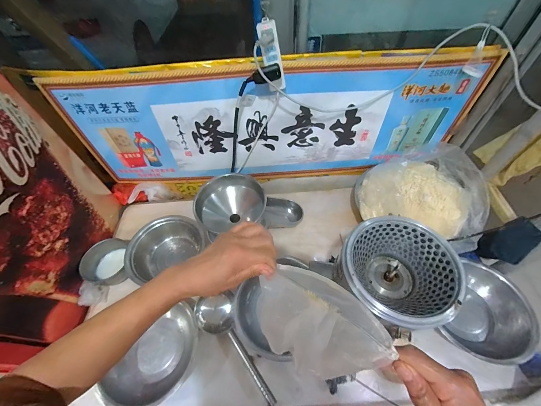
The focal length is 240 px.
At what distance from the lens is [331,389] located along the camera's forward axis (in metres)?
0.706

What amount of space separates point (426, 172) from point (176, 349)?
116.5 cm

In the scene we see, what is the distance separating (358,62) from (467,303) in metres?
0.900

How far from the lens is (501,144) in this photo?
2.815 feet

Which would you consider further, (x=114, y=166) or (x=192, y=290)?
(x=114, y=166)

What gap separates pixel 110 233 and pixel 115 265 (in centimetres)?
14.7

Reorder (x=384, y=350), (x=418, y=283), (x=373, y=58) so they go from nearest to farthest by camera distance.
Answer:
(x=384, y=350)
(x=418, y=283)
(x=373, y=58)

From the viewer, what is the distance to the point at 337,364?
0.281 metres

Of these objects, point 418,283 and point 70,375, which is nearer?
point 70,375

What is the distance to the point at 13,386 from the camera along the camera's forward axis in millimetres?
251

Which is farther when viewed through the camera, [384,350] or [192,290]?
[192,290]

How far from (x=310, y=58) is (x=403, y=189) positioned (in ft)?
1.873

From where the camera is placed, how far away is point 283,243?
1.044 meters

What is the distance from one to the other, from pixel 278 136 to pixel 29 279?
3.048 ft

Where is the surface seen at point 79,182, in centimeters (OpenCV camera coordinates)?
(-74.2, -7.9, 94.4)

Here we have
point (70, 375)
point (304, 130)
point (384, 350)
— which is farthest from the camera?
point (304, 130)

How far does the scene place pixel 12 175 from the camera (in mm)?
680

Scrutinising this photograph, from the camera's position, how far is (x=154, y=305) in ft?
1.018

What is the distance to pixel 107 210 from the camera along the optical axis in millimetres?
1067

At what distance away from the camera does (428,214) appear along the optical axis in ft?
2.803

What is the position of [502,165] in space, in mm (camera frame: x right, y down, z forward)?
(830, -135, 868)

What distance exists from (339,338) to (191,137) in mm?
876

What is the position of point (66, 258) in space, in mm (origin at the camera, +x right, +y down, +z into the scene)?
(-713, 194, 847)
